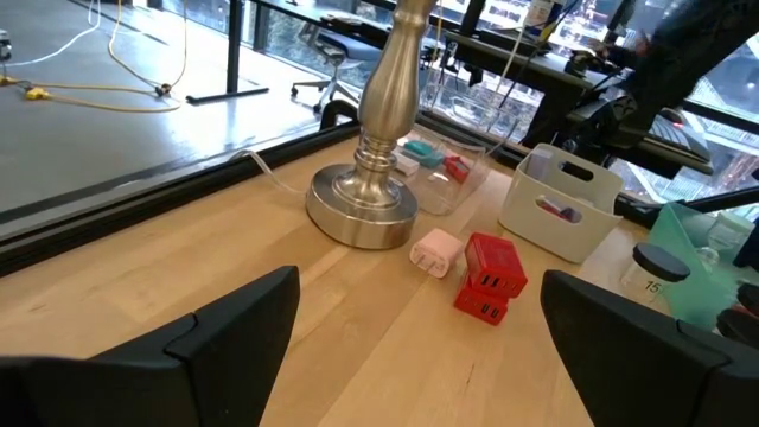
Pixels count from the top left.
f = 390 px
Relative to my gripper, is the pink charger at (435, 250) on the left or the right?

Pretty sure it's right.

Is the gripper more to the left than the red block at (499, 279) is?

yes

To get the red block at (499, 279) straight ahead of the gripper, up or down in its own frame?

For pointing at the red block at (499, 279), the required vertical shift in the gripper frame is down.

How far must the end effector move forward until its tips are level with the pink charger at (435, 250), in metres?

About 0.263 metres along the axis.

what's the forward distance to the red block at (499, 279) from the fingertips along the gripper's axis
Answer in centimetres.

20.7 centimetres from the fingertips.

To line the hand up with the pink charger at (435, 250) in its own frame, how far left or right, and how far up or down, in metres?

It's 0.043 metres to the right and 0.111 metres down in the gripper's frame.

